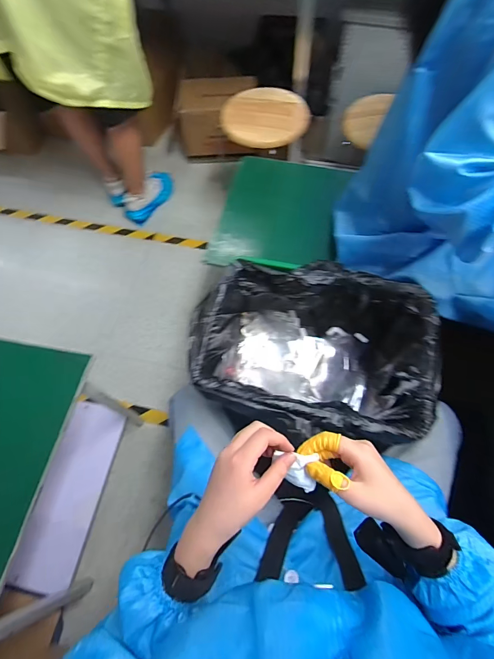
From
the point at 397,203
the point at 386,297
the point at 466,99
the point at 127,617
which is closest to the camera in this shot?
the point at 127,617

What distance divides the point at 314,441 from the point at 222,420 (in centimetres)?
39.0

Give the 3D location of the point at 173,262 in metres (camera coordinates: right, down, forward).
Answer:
(-0.315, -0.290, 1.476)

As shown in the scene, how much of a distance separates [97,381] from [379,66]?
1567 mm

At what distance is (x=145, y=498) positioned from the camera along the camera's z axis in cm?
110.4

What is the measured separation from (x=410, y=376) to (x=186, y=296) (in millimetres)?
878

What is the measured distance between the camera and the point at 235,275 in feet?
2.464

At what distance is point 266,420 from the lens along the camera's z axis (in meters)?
0.604

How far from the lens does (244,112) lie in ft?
4.080

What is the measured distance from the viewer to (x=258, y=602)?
0.320m

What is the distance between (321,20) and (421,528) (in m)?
1.665

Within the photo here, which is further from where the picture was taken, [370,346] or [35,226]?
[35,226]

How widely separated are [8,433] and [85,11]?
39.83 inches

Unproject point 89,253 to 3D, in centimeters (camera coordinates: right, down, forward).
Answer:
(-72.2, -35.0, 157.3)

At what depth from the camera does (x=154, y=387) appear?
125.4cm

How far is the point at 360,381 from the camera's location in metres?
0.906

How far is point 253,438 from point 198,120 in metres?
1.616

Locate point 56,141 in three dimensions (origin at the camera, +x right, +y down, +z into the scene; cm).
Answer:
(-93.8, -92.9, 169.0)

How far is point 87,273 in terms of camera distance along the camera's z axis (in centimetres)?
153.8

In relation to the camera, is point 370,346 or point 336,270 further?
point 370,346

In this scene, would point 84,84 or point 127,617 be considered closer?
point 127,617

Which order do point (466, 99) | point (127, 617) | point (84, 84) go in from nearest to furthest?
1. point (127, 617)
2. point (466, 99)
3. point (84, 84)

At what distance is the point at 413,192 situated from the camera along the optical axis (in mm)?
516
